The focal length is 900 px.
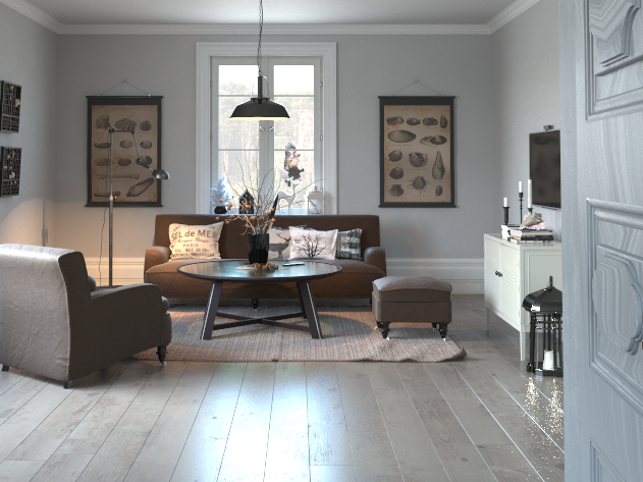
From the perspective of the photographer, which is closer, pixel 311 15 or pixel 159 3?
pixel 159 3

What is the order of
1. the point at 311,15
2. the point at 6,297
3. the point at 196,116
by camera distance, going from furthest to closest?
the point at 196,116 → the point at 311,15 → the point at 6,297

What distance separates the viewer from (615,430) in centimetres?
179

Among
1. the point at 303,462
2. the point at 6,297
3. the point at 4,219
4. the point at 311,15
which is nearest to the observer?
the point at 303,462

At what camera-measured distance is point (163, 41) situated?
29.7 feet

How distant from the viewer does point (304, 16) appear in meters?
8.54

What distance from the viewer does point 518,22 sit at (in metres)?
8.05

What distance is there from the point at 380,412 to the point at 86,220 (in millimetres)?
5224

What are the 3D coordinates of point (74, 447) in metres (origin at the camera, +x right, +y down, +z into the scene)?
(-1.15, 0.96, 4.20)

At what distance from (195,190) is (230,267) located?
7.27 feet

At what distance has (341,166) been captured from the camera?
9.20m

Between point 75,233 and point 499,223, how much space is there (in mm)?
4282

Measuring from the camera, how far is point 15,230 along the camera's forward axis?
784 centimetres

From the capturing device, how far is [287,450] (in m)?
4.20

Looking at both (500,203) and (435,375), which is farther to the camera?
(500,203)

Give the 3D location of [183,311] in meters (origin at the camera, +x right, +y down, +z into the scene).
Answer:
(-1.22, 0.62, 7.99)

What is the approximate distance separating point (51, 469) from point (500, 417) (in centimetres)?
228

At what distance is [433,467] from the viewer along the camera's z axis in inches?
158

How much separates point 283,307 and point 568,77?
6.24m

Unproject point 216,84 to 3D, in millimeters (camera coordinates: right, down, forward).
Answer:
(-1073, -1605, 9134)

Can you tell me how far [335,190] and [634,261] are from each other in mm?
7596

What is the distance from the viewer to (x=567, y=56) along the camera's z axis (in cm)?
214

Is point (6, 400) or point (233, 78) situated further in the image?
point (233, 78)
